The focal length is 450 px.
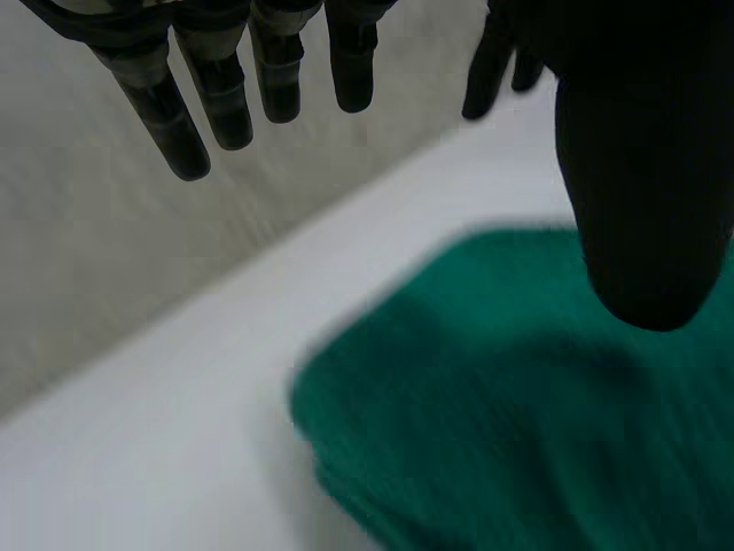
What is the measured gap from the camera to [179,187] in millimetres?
576

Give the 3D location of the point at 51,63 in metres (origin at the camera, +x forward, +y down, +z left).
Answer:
(0.495, -0.239, 0.352)

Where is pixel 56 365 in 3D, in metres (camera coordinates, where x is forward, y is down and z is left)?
(0.541, 0.105, 0.377)

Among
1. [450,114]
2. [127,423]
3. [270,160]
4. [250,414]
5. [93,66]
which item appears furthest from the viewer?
[450,114]

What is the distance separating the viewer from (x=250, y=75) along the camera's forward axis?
0.589 metres

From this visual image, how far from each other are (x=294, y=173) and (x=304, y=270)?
6.03 inches

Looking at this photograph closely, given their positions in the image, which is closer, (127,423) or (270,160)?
(127,423)

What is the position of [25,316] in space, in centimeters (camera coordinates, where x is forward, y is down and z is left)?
(51.9, 4.3, 39.9)

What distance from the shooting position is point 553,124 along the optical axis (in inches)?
25.13

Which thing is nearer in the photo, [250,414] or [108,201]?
[250,414]

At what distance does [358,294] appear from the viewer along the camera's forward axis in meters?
0.436

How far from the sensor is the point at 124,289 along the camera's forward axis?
0.563m

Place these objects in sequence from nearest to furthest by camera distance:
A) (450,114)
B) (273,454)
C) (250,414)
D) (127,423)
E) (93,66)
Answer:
(273,454), (250,414), (127,423), (93,66), (450,114)

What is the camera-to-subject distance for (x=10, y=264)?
50.5cm

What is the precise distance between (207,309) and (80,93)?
0.294 m

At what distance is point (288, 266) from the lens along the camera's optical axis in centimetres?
63.8

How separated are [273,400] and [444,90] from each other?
597 millimetres

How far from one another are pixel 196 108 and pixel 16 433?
44.8 cm

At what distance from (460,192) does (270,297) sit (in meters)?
0.271

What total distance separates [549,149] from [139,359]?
58.0cm

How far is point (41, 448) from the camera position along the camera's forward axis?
48.0 centimetres

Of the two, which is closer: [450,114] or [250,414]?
[250,414]

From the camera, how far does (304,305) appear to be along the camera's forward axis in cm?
47.8
